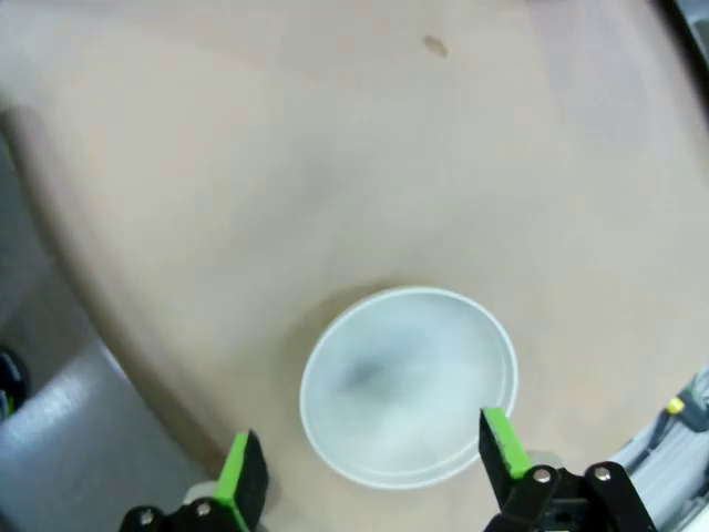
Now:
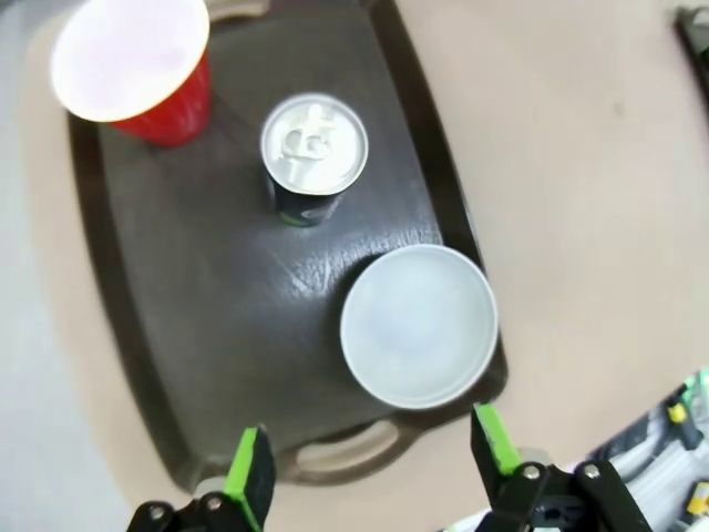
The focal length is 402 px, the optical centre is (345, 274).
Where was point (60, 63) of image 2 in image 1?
out of view
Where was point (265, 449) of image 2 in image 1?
on the gripper
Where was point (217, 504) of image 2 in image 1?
on the gripper
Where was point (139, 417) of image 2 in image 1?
out of view
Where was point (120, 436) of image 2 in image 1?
out of view
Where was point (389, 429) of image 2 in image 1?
out of view
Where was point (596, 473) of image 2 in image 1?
on the gripper
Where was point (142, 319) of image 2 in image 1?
out of view
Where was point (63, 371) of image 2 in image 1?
out of view
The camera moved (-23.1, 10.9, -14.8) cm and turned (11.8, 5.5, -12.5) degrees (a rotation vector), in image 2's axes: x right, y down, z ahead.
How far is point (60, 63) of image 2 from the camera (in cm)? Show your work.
Same point in image 1: out of view, so can't triangulate
Estimated depth ≈ 14.6 cm
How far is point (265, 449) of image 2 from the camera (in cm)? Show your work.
Same point in image 1: it moves with the camera, so can't triangulate
Estimated depth ≈ 12.3 cm
